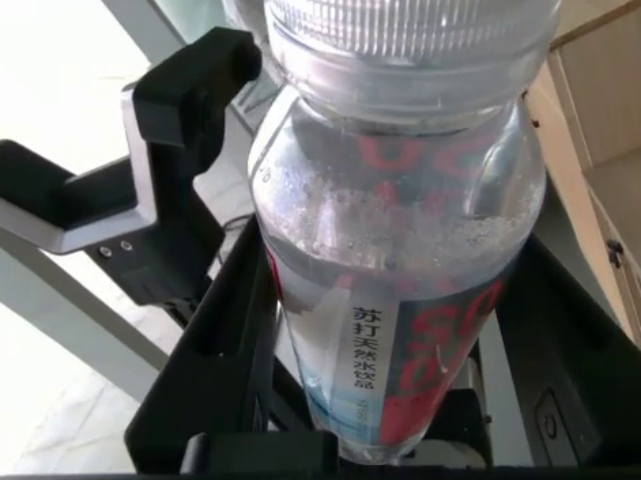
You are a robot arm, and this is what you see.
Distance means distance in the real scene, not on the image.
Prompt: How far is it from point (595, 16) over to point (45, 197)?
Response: ~32.6 in.

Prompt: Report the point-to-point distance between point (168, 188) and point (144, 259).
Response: ~2.5 in.

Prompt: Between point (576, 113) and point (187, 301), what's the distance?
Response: ~30.3 in.

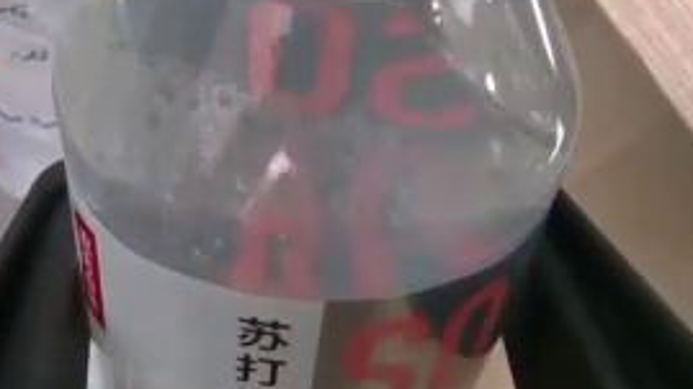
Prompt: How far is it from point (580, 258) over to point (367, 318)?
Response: ~1.2 in.

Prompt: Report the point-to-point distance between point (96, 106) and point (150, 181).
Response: ~0.4 in.

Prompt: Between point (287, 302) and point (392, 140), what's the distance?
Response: ~0.8 in.

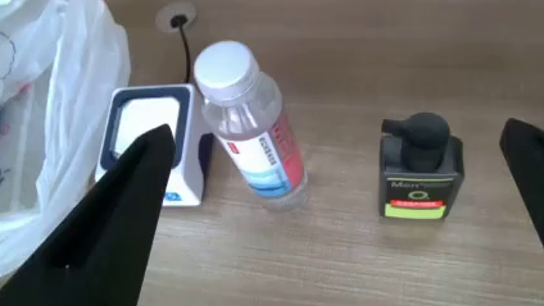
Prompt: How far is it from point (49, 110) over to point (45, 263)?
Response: ~15.8 in.

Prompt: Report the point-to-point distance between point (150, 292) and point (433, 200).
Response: ~11.0 in.

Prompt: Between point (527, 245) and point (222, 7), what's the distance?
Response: ~18.0 in.

